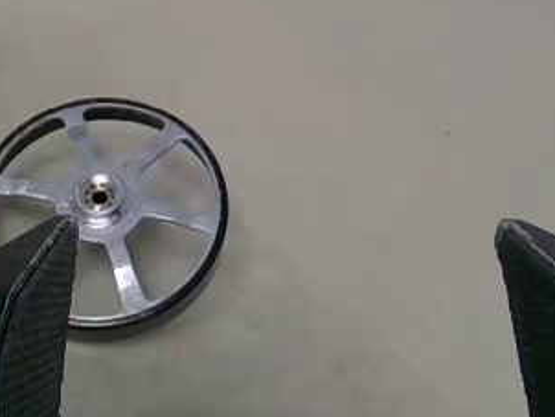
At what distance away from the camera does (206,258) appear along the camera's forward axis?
24.2 cm

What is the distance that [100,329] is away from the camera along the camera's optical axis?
8.68 inches

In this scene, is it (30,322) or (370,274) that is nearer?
(30,322)

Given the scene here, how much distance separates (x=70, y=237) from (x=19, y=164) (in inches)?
6.19

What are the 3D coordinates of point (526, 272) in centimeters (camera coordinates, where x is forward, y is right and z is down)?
(9.8, 3.2, 0.8)

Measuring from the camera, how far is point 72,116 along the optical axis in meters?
0.248

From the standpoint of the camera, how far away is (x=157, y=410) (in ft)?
0.740

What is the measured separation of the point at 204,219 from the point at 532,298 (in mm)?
164

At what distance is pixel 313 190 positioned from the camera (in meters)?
0.305

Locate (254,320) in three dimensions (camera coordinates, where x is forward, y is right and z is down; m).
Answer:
(0.260, -0.009, 0.039)

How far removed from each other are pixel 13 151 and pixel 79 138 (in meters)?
0.024

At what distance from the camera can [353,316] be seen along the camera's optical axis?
277 millimetres

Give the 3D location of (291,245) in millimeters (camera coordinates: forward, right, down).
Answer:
(285, 5, 14)

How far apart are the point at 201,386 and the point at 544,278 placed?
162 millimetres

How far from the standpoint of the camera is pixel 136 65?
30.6 cm

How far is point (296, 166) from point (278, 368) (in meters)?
0.091

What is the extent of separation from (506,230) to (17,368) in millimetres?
66

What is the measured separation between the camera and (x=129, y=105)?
0.254 meters

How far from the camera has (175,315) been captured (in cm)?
24.3

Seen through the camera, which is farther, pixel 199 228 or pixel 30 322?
pixel 199 228
